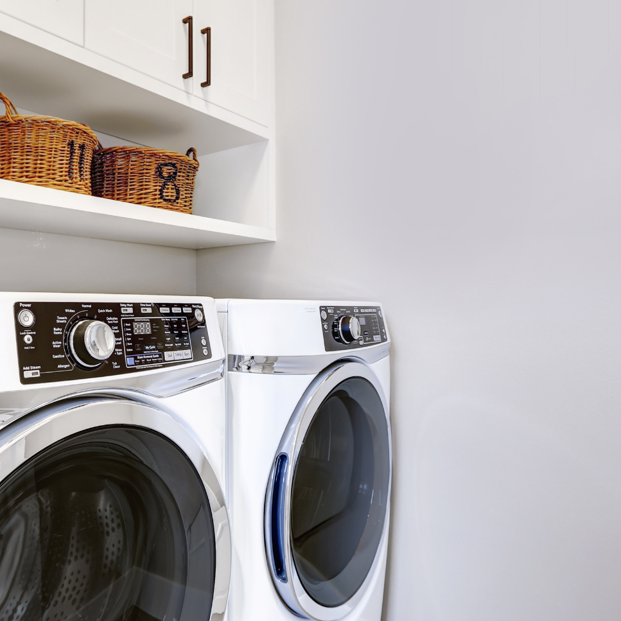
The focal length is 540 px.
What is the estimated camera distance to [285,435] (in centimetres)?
106

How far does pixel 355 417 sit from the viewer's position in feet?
4.36

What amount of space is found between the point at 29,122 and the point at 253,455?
0.80 m

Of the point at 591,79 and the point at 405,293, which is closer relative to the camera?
the point at 591,79

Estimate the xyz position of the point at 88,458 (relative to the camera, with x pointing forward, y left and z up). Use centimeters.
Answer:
(73, 30, -20)

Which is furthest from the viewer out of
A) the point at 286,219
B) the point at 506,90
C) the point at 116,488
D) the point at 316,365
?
the point at 286,219

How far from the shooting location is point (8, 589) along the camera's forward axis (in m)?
0.67

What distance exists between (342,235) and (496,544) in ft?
3.09

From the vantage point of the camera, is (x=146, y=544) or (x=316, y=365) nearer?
(x=146, y=544)

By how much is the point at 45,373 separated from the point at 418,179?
3.80 feet

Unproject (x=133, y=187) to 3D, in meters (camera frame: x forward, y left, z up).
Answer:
(1.34, 0.45, 0.31)

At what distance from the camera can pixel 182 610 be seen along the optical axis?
879 millimetres

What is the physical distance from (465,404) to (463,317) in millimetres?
233

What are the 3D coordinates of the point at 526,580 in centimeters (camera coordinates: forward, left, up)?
(137, -54, -67)

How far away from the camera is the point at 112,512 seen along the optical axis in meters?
0.79

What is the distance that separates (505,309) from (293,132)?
865 mm

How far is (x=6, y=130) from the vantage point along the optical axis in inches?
42.3

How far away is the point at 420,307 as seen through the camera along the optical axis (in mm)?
1526

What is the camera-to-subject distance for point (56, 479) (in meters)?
0.70

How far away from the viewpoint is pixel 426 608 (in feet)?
4.95

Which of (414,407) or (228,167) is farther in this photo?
(228,167)

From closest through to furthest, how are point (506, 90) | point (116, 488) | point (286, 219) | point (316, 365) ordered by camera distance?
point (116, 488) → point (316, 365) → point (506, 90) → point (286, 219)

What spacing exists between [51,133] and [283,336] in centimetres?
64
